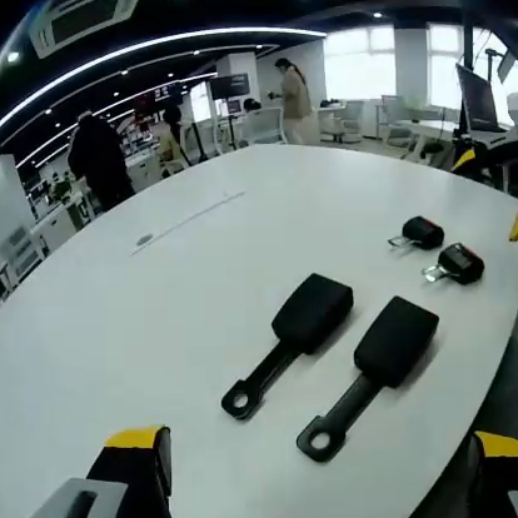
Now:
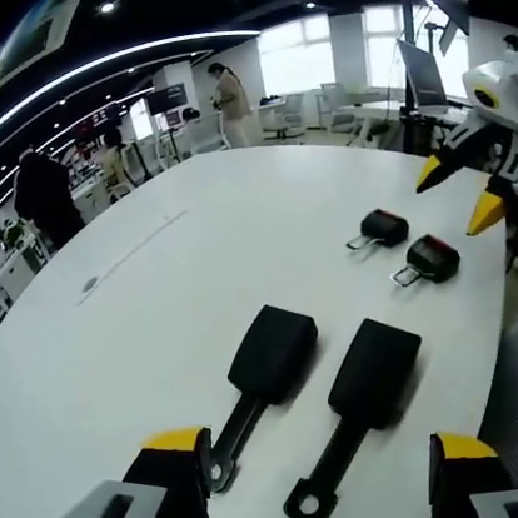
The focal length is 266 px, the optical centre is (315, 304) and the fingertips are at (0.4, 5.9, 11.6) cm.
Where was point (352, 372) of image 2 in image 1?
[378, 333]
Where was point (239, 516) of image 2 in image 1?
[256, 443]
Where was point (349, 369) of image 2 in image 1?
[377, 331]
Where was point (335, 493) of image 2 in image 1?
[346, 434]
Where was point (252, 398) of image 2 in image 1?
[287, 346]
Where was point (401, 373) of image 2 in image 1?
[419, 340]
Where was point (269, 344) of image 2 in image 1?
[312, 304]
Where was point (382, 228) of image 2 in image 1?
[421, 232]
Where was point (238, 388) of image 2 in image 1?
[277, 335]
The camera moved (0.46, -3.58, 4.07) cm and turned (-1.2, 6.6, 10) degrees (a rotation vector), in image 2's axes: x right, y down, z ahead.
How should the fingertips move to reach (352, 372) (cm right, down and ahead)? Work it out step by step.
Match in image 1: (378, 333)
Lens distortion: small
Without the rotation = (378, 333) rotated by (1.2, -6.6, -10) degrees = (350, 318)
Disparity in y = 318 − 372 = -54 px
Pixels from centre = 318 − 304 = 14 px
Depth = (focal length × move down − pixels from centre × move ahead) / disparity = (266 × (-3.58) − 14 × 4.07) / (-54) = (-952.28 − 56.98) / (-54) = -1009.26 / (-54) = 18.7 cm
Right of the camera = (x − centre x) × depth / focal length = (352 − 315) × 18.7 / 266 = 2.6 cm
Down from the camera = (y − centre y) × depth / focal length = (372 − 304) × 18.7 / 266 = 4.8 cm
Offset = (right, down, depth) − fingertips = (2.6, 4.8, 18.7) − (0.4, 5.9, 11.6) = (2.2, -1.1, 7.1) cm
Would closing now pinch that exact spot? no
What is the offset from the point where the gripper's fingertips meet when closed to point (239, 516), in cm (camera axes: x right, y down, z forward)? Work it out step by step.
Match in image 1: (256, 443)
Lens distortion: too large to triangulate
Depth by eye ≈ 13.8 cm
Right of the camera ≈ -5.4 cm
Down from the camera ≈ 15.0 cm
Offset = (right, down, depth) − fingertips = (-5.4, 15.0, 13.8) − (0.4, 5.9, 11.6) = (-5.8, 9.1, 2.2) cm
Would closing now pinch that exact spot? no
